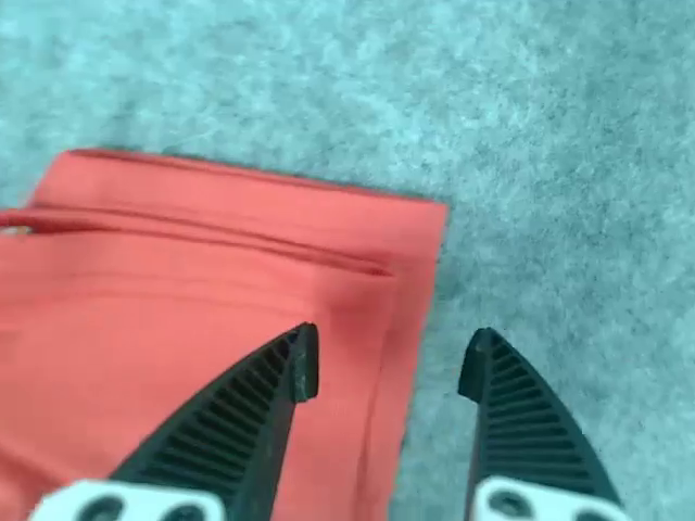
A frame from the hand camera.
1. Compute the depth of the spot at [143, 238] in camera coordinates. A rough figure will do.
Around 13 centimetres
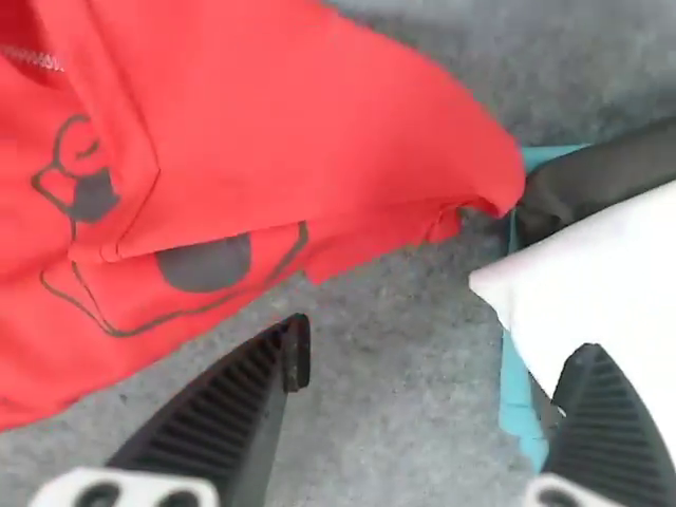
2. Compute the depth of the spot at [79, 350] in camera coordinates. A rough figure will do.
Around 23 centimetres
